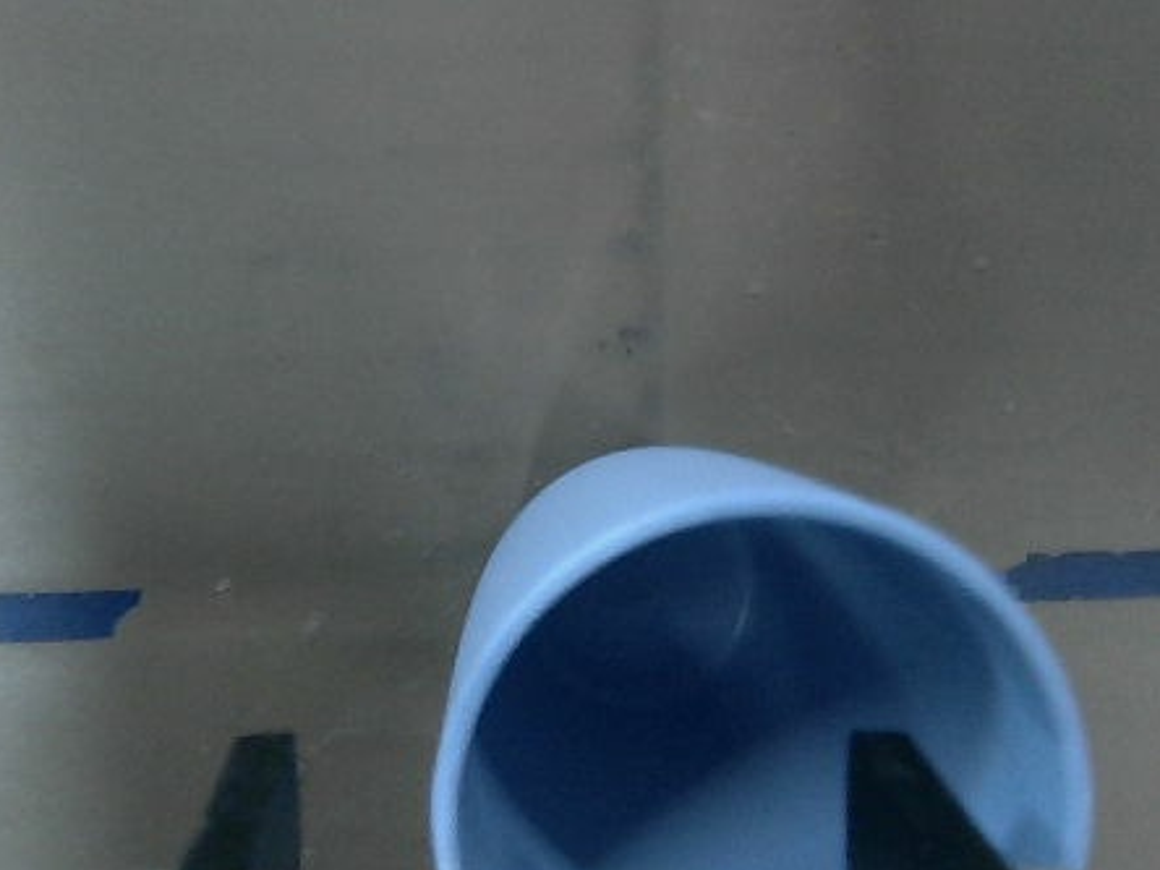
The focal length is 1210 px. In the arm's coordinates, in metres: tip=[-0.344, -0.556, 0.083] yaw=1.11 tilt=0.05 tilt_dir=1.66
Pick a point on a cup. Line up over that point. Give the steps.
Cup: pixel (693, 617)
Where the gripper would land: (534, 594)
Gap right in the picture ≈ 0.032 m
Gap up in the picture ≈ -0.005 m
Picture right, in the arm's axes = (cos(yaw), sin(yaw)) = (cos(1.11), sin(1.11)) = (0.445, 0.896)
Picture up, in the arm's axes = (-sin(yaw), cos(yaw)) = (-0.896, 0.445)
Move = gap right × picture right + gap up × picture up = 0.032 × (0.445, 0.896) + (-0.005) × (-0.896, 0.445) = (0.019, 0.026) m
Goal = tip + move = (-0.344, -0.556) + (0.019, 0.026) = (-0.325, -0.530) m
Distance to move = √(0.019² + 0.026²) = 0.032 m
Lined up before the move (within 0.02 m)? 0.032 ≥ 0.02, so no
